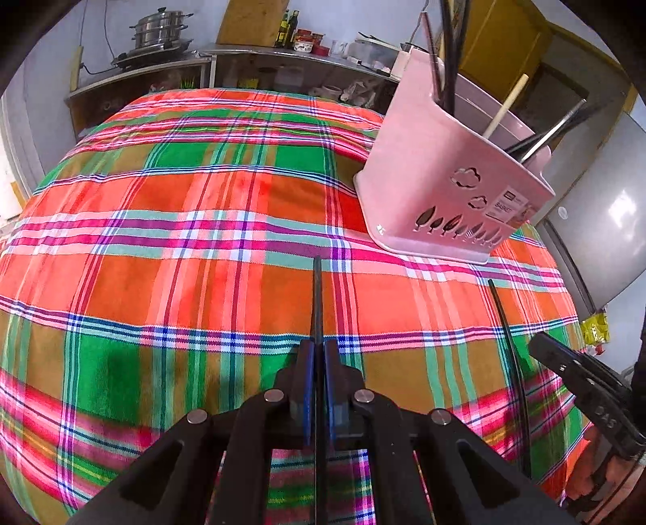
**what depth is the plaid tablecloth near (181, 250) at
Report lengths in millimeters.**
132 millimeters

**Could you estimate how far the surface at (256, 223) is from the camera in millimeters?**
156 millimeters

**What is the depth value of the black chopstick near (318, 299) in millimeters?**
142 millimeters

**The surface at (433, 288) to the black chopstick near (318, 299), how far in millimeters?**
90 millimeters

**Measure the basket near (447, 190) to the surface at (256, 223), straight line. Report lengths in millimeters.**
126 millimeters

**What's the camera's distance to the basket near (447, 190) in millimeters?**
135 millimeters

